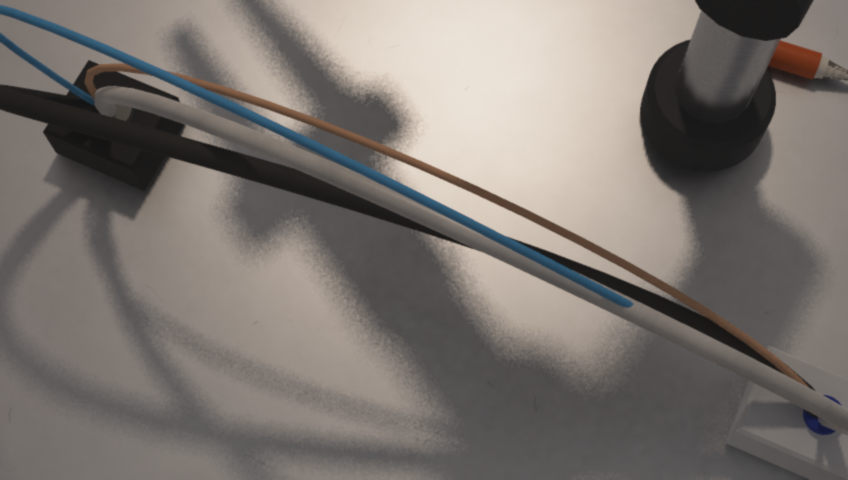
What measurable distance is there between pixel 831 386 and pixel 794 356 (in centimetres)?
2.4

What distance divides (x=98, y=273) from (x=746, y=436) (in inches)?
14.58

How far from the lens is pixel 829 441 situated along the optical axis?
0.658 m

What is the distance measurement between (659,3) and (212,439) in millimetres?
380

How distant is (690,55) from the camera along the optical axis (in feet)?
2.260

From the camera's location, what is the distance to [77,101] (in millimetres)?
707

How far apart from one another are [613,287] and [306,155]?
0.165 metres

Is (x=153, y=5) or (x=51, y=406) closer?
(x=51, y=406)

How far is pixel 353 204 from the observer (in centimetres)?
59.6

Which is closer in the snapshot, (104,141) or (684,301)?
(684,301)

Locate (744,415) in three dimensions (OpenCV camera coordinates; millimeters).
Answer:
(168, 92, 664)

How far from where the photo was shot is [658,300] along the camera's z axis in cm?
62.1

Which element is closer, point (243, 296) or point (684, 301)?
point (684, 301)

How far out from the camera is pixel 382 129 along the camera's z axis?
2.498 ft

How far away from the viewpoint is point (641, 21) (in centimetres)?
78.8

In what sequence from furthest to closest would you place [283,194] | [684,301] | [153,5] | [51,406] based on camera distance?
[153,5] > [283,194] > [51,406] > [684,301]

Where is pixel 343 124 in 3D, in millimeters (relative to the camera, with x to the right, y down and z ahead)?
(-48, -69, 763)

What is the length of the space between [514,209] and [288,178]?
0.108 m

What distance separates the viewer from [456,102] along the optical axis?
76.8 cm

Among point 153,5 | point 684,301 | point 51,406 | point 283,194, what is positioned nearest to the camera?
point 684,301

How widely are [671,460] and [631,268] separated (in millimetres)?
132

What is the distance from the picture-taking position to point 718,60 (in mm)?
663

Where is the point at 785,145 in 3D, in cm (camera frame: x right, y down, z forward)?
(21.5, -5.6, 75.5)
